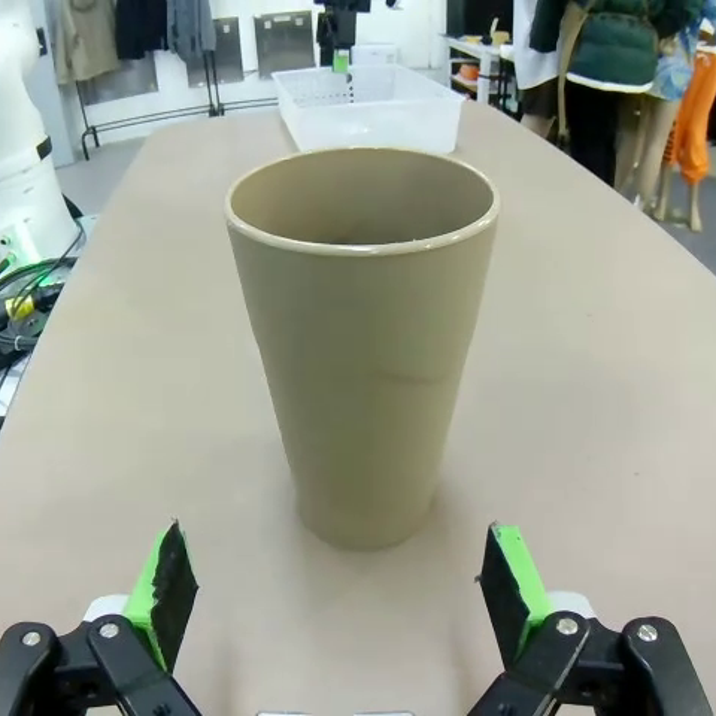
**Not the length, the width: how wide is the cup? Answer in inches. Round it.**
around 3 inches

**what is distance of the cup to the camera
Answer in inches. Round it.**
around 6 inches

